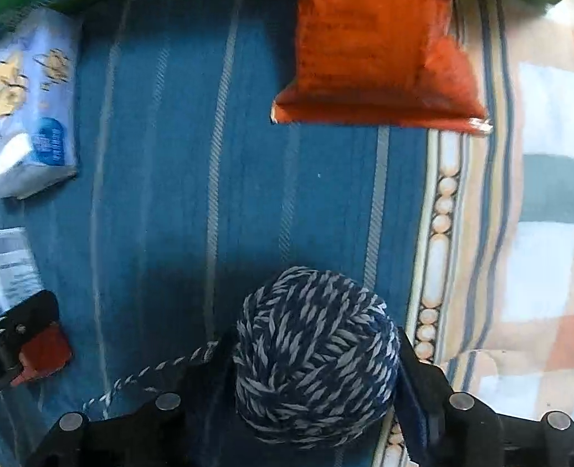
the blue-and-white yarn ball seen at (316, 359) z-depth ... 0.090 meters
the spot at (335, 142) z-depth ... 0.143 meters
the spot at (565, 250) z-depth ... 0.129 meters
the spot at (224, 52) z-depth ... 0.149 meters
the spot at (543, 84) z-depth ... 0.123 meters
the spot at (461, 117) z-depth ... 0.128 meters
